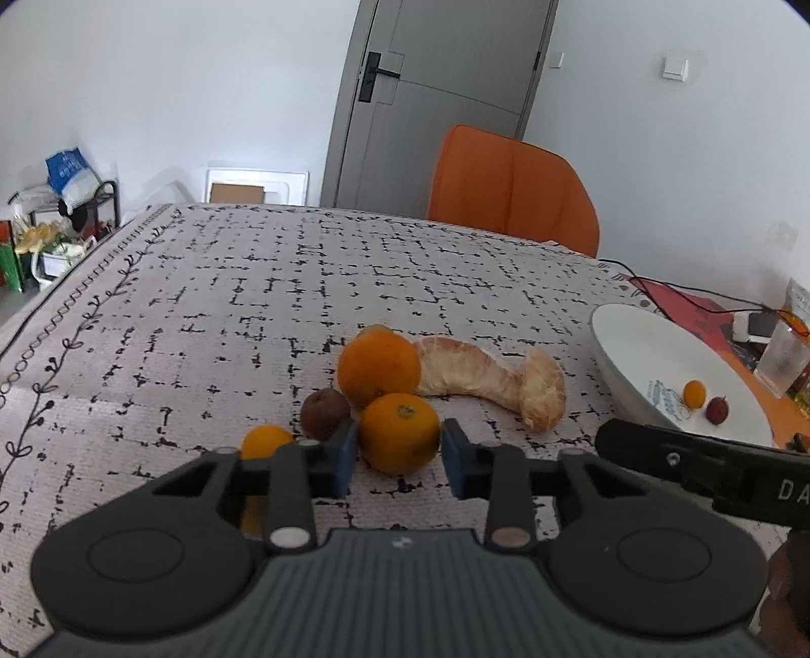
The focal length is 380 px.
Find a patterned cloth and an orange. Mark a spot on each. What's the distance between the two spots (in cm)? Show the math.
Patterned cloth: pixel (198, 327), depth ~ 21.3 cm
Orange: pixel (398, 425), depth ~ 14.3 cm
Offset across the image ~ 13.3 cm
Depth offset = 21.3 - 14.3 = 7.0 cm
Straight-line distance = sqrt(offset across the image**2 + depth offset**2) = sqrt(13.3**2 + 7.0**2) = 15.0 cm
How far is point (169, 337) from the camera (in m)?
0.199
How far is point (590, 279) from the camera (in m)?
0.468
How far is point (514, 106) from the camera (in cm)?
148.0
